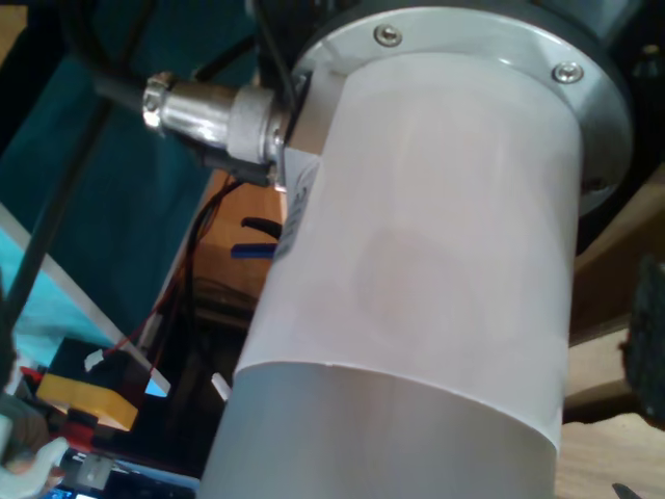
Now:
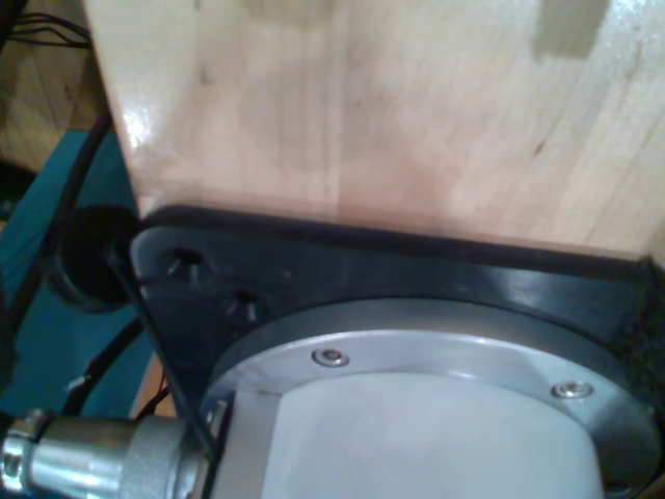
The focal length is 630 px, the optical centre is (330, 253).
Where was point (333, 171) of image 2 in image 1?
out of view
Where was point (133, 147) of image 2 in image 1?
out of view
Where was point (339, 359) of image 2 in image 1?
[394, 38]
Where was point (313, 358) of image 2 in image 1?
[374, 36]
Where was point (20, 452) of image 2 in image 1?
[158, 95]
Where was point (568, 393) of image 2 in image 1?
[565, 77]
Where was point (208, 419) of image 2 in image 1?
[294, 93]
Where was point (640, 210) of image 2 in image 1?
out of view
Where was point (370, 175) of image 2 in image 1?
out of view
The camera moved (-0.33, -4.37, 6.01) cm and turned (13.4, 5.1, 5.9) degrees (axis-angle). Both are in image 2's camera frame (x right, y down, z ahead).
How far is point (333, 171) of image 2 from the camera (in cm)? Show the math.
Match in image 1: out of view, so can't triangulate
Estimated depth ≈ 12.1 cm
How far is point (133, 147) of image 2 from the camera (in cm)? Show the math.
Match in image 1: out of view, so can't triangulate
Estimated depth ≈ 12.3 cm
